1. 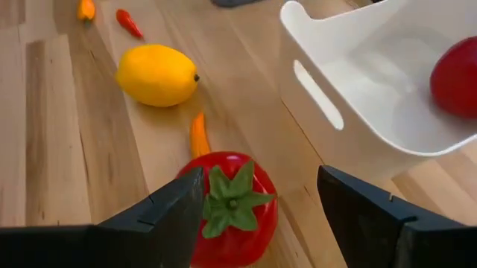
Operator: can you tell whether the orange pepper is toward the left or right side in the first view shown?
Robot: left
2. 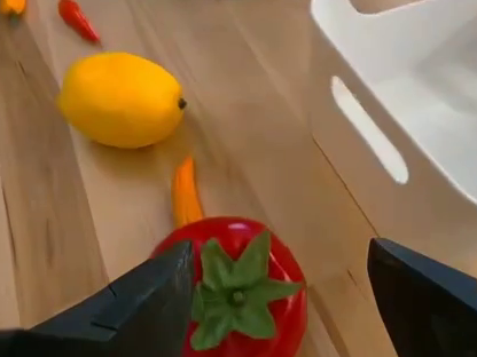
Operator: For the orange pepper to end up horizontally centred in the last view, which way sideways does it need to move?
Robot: right
